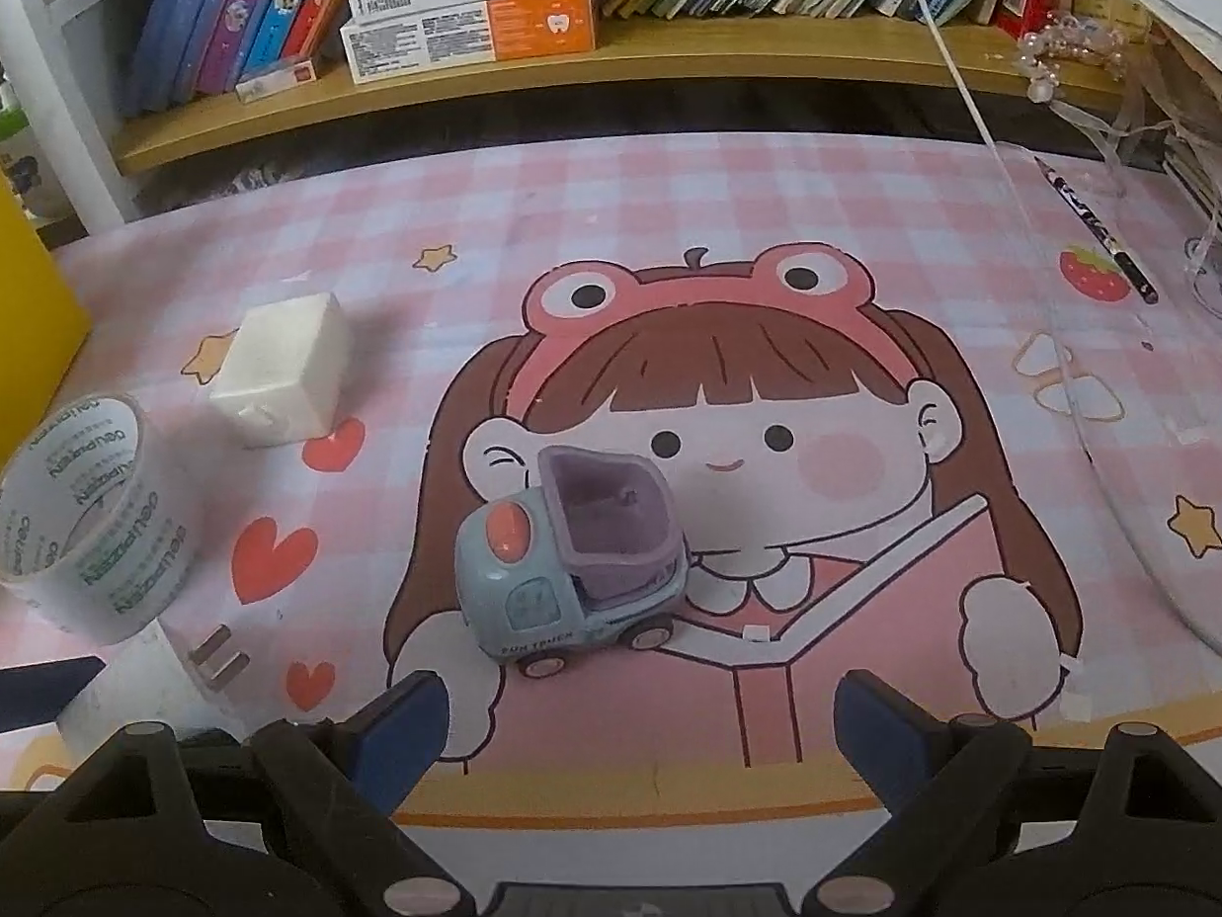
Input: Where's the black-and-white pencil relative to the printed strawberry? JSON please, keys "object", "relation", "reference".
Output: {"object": "black-and-white pencil", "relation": "next to", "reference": "printed strawberry"}
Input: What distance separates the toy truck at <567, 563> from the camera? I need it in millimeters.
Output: About 170 millimeters.
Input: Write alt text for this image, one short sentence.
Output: A gripper faces a desk with a cartoon-girl mat, a small toy vehicle, a tape roll and a white block.
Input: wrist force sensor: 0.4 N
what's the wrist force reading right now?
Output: The wrist force sensor reads 0.4 N.
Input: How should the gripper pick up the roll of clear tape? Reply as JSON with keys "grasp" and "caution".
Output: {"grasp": "pinch the wall of the roll, one finger inside the hole and one outside", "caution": "close gently and watch for the adhesive sticking to the fingers"}
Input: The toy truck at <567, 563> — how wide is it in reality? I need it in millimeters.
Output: About 56 millimeters.
